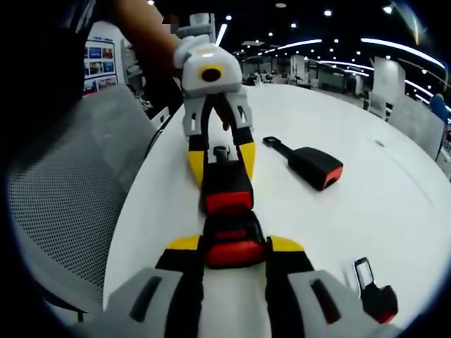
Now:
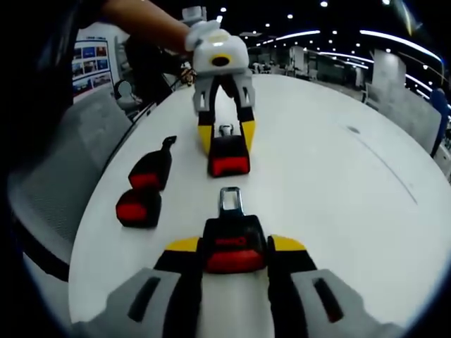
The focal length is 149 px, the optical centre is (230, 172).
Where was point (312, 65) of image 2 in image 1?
[313, 74]
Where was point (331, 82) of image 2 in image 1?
[331, 90]
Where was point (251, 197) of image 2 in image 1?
[340, 209]
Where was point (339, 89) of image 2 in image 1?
[340, 98]
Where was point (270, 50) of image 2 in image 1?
[271, 59]
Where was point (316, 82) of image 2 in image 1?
[318, 90]
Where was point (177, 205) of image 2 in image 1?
[276, 227]
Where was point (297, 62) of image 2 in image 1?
[299, 71]
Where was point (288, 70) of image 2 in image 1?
[290, 79]
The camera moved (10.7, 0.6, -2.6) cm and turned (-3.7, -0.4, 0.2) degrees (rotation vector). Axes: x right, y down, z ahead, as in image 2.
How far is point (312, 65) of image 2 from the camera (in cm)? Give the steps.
Same point in image 1: (313, 74)
Lens distortion: too large to triangulate
Depth by eye ≈ 373.1 cm
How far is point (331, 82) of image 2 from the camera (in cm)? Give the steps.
Same point in image 1: (331, 90)
Lens distortion: too large to triangulate
Depth by eye ≈ 366.0 cm
